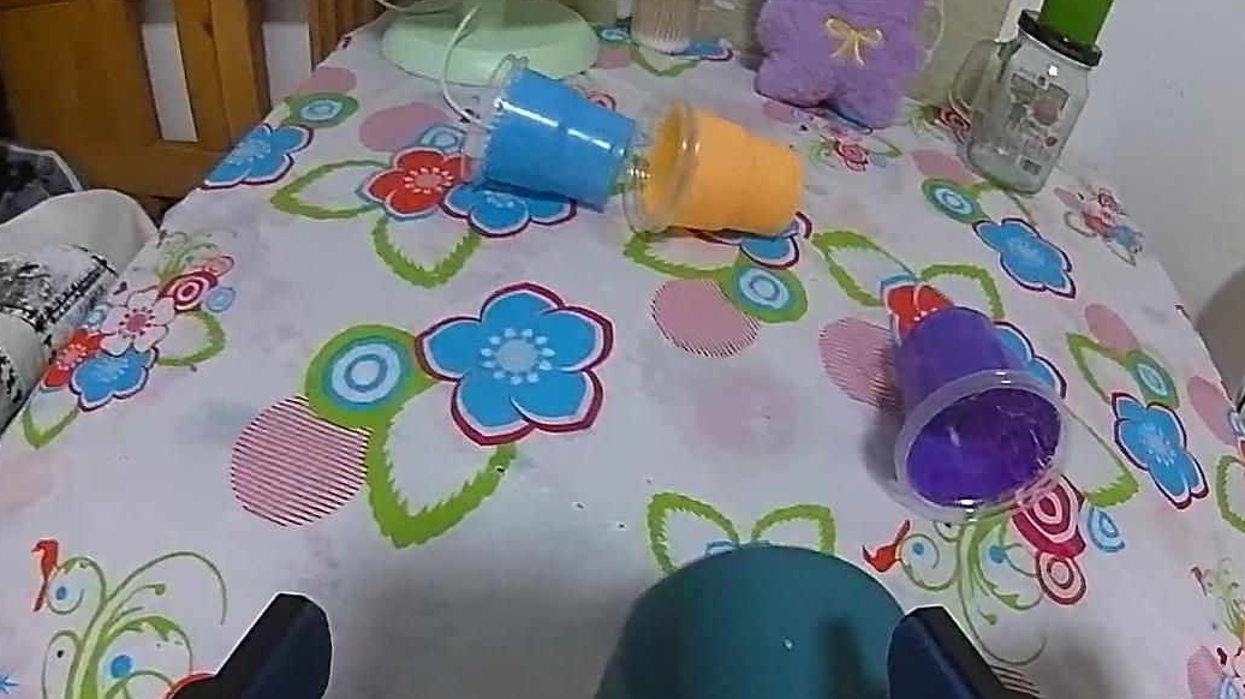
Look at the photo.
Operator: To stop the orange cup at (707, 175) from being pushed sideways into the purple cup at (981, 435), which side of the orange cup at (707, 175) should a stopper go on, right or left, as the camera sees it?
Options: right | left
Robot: right
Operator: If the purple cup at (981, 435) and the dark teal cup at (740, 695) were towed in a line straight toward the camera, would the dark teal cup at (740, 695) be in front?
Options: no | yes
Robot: yes
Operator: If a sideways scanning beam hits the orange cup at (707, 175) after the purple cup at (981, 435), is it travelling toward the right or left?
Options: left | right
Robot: left
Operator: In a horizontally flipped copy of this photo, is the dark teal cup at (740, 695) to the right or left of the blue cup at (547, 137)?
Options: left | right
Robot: left
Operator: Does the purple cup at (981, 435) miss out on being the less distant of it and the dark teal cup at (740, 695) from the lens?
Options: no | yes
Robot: yes
